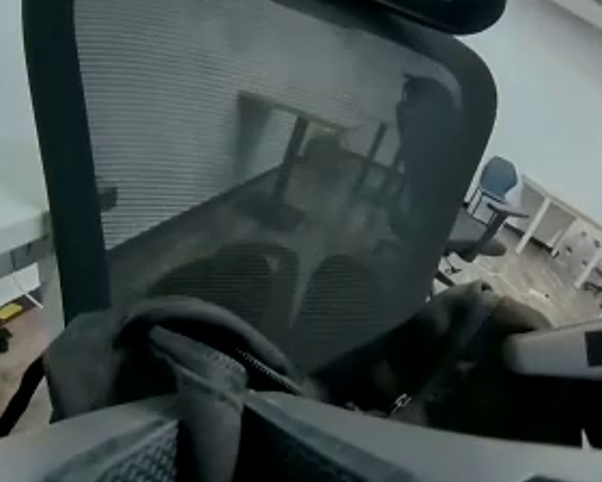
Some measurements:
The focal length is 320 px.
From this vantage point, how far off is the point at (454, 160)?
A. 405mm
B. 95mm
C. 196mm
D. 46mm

A

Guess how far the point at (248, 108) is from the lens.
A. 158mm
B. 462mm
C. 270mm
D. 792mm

C

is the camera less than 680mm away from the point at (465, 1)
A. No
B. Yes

B

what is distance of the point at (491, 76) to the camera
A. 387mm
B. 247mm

A

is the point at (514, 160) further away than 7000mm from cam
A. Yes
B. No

B

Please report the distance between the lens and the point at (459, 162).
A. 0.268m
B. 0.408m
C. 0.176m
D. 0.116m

B

